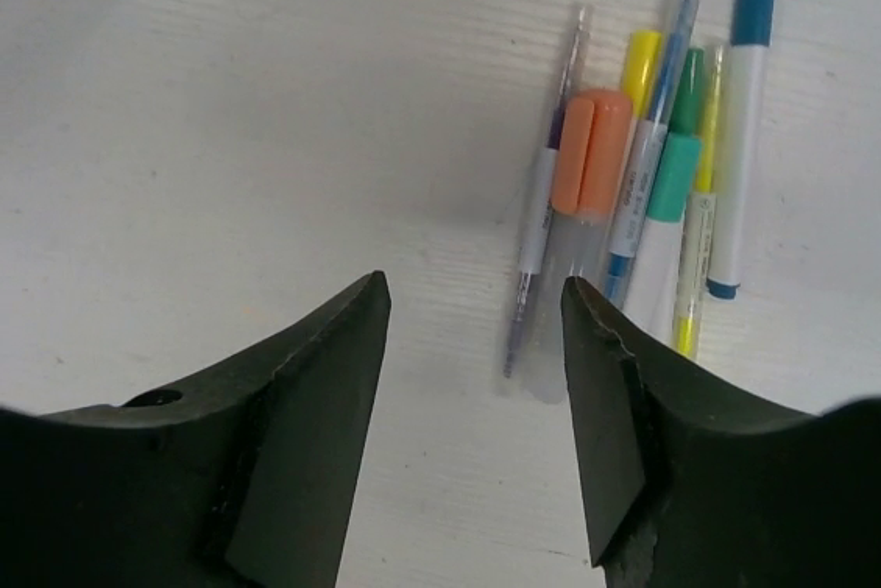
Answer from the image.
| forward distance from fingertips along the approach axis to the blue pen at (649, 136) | 7.7 centimeters. |
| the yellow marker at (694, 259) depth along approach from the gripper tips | 5.4 centimeters. |
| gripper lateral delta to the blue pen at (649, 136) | 5.8 centimeters to the right. |
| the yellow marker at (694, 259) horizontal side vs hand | Right. |
